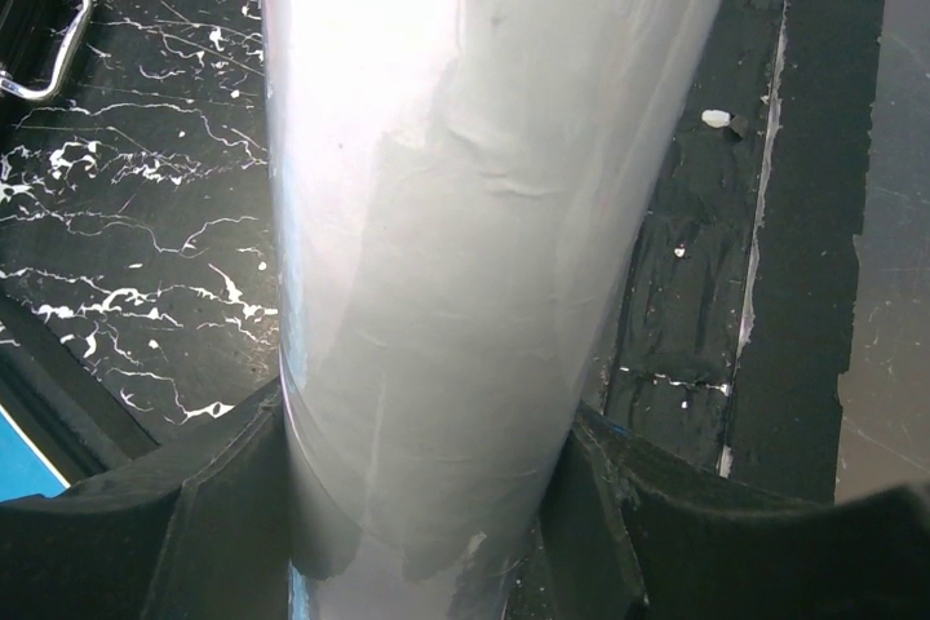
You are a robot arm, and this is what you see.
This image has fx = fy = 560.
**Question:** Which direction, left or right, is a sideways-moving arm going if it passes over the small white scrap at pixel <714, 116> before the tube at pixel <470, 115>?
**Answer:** left

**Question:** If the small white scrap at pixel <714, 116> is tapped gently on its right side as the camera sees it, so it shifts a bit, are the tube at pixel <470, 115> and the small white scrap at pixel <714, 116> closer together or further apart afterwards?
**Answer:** closer together

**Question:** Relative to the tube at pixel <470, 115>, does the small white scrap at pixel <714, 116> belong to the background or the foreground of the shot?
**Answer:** the background

